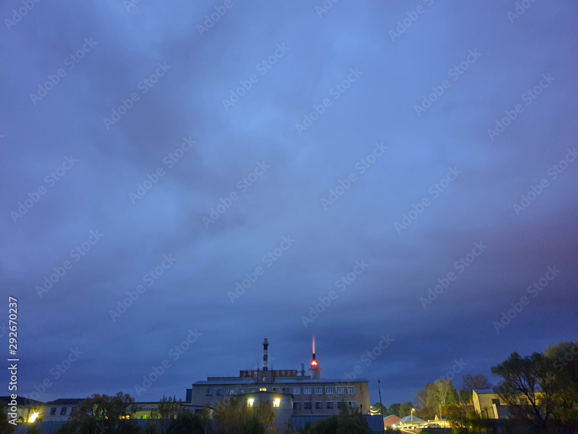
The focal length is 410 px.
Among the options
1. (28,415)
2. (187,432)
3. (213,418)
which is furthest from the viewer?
(28,415)

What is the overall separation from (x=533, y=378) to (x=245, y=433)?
3287cm

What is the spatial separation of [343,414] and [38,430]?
1343 inches

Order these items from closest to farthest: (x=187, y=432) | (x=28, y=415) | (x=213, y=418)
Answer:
(x=187, y=432) → (x=213, y=418) → (x=28, y=415)

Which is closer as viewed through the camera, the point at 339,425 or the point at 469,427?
the point at 339,425

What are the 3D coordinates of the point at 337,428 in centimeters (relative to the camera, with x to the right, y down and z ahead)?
(497, 2148, 4175)

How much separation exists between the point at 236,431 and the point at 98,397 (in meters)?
20.2

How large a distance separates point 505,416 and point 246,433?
5613cm

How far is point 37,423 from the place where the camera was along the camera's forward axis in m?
58.0

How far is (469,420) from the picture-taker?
55.0m

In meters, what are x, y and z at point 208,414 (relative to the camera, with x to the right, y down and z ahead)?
(-10.81, 26.66, 55.47)

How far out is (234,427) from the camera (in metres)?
39.5

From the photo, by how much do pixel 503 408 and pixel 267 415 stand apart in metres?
46.7

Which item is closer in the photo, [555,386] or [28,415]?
[555,386]

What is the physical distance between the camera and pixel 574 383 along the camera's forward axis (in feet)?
145

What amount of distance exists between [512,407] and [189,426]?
36100 mm

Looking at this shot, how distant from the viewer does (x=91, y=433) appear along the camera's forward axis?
44594mm

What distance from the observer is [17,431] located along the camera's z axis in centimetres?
5228

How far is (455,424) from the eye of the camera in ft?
194

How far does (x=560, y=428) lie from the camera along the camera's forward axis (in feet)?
131

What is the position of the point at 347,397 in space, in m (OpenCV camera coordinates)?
(11.37, 34.91, 79.62)

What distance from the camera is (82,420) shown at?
152ft
